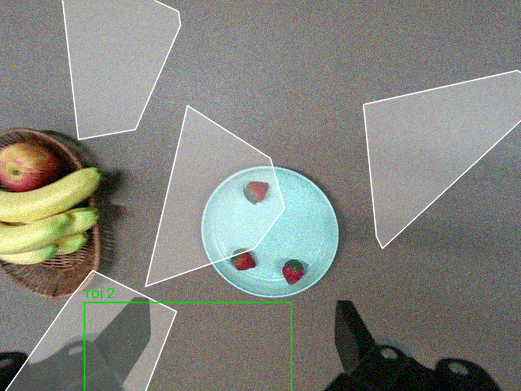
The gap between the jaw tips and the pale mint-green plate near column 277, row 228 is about 0.310 metres.
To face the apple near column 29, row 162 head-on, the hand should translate 0.317 metres left and 0.089 metres up.
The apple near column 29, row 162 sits 0.437 metres from the camera.
